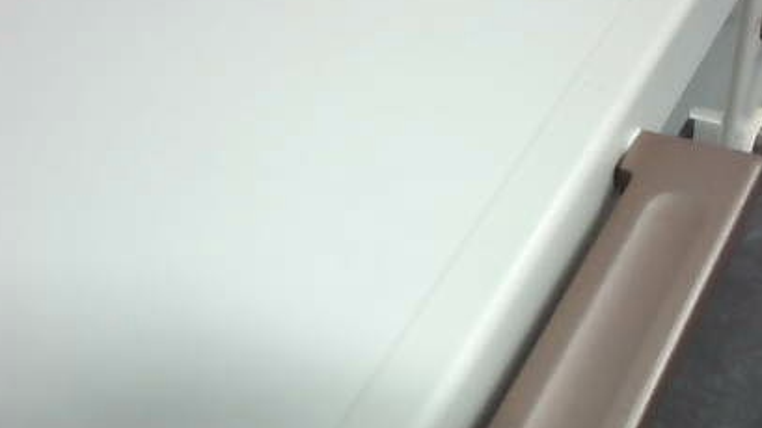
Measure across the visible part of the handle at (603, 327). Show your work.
Physical size ~ 2.3 cm
Edge pixels: (558, 305), (670, 360)
Size in pixels = sqrt((670 - 558)**2 + (360 - 305)**2) = 125 px
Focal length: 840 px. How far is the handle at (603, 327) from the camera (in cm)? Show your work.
Depth = focal length * physical size / size in pixels = 840 * 2.3 / 125 = 15.5 cm
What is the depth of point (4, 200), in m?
0.178
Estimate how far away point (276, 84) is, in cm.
18.4
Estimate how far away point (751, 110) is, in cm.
29.2
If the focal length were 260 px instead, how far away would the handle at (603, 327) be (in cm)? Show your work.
Depth = focal length * physical size / size in pixels = 260 * 2.3 / 125 = 4.8 cm
